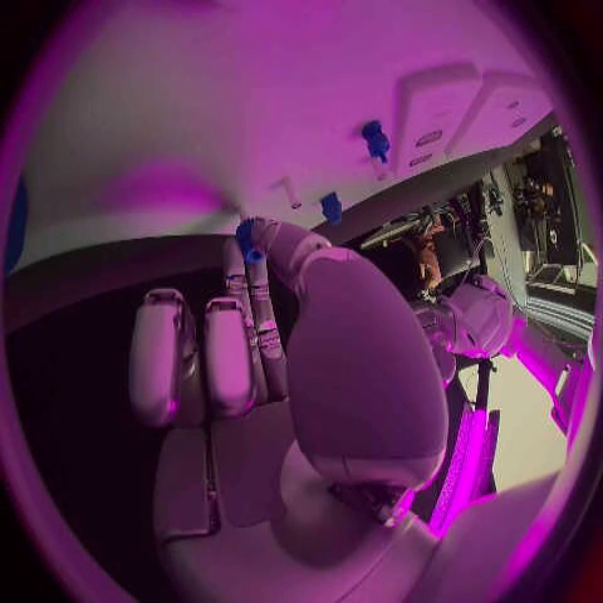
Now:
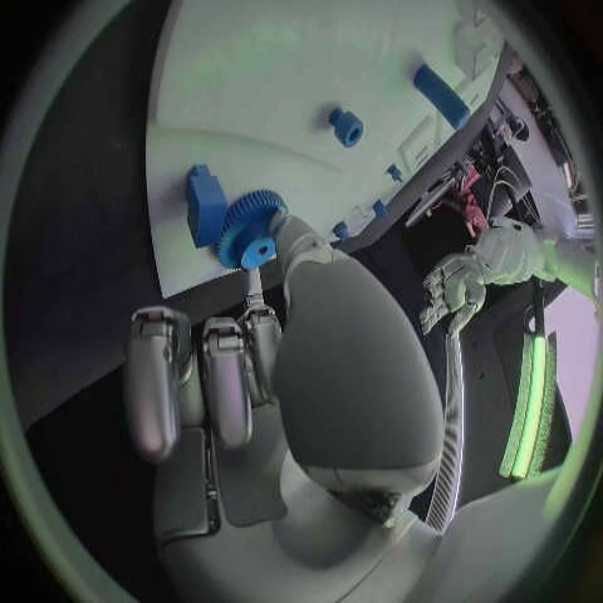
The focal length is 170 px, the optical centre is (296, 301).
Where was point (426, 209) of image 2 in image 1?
[383, 239]
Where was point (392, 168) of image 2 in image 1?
[372, 130]
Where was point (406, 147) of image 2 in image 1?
[417, 89]
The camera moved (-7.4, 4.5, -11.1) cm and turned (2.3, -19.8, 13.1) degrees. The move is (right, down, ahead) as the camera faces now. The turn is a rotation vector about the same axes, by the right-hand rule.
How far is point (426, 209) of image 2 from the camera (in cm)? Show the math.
Same point in image 1: (383, 239)
Lens distortion: too large to triangulate
Depth by eye: about 118.6 cm
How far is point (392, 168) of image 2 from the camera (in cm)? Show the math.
Same point in image 1: (372, 130)
Lens distortion: too large to triangulate
Depth by eye: about 17.7 cm
